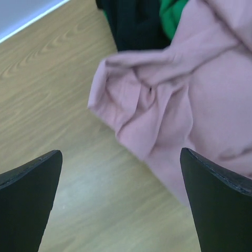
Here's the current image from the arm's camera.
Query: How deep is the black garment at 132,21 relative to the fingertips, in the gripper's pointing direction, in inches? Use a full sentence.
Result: The along-axis distance from the fingertips to the black garment at 132,21 works out to 7.3 inches.
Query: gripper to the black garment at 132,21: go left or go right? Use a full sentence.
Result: Relative to the end effector, the black garment at 132,21 falls on the right.
